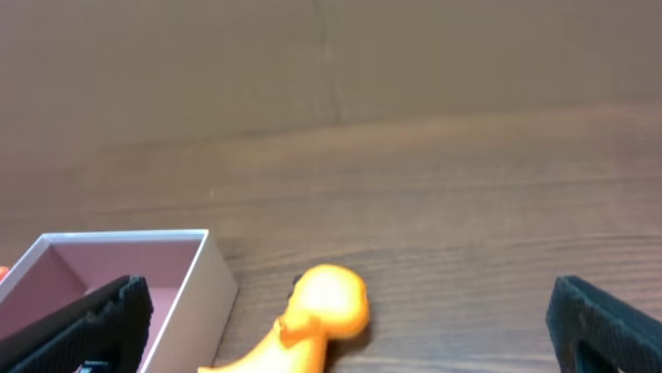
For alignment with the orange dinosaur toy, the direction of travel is left.
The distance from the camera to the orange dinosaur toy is 35.2 centimeters.
